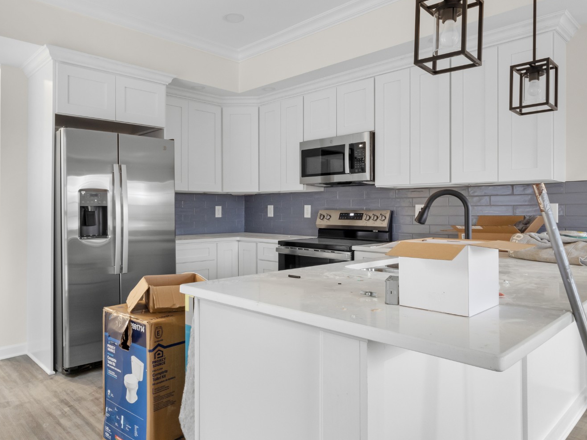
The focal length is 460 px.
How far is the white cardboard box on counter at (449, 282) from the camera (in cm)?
110.7
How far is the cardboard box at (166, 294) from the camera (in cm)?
208.8
